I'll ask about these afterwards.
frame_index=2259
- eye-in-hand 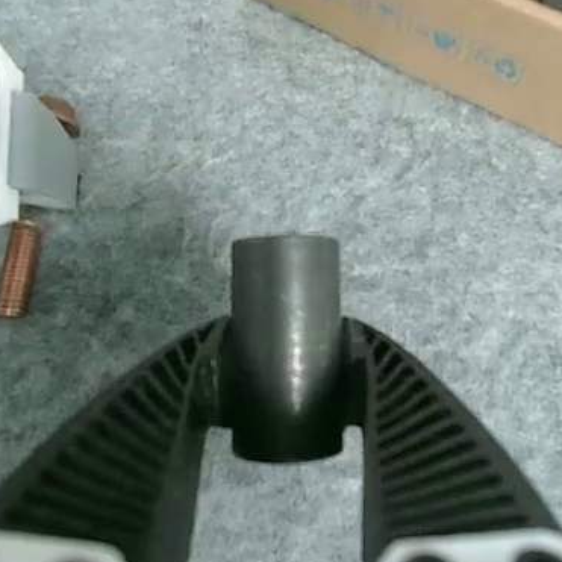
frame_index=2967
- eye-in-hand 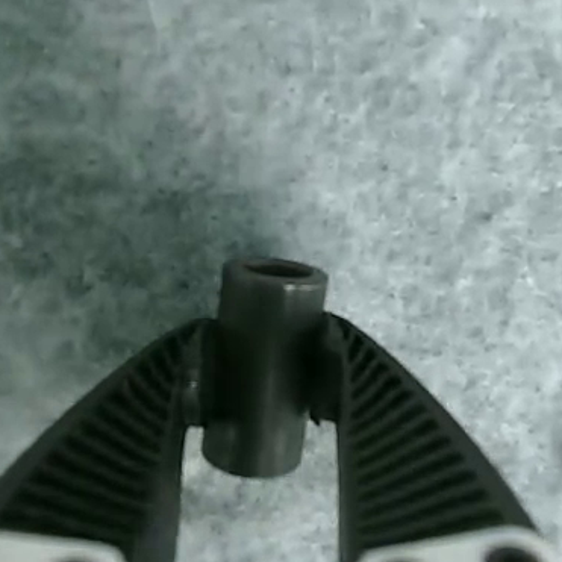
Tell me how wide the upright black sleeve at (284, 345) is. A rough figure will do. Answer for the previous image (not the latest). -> 0.02 metres
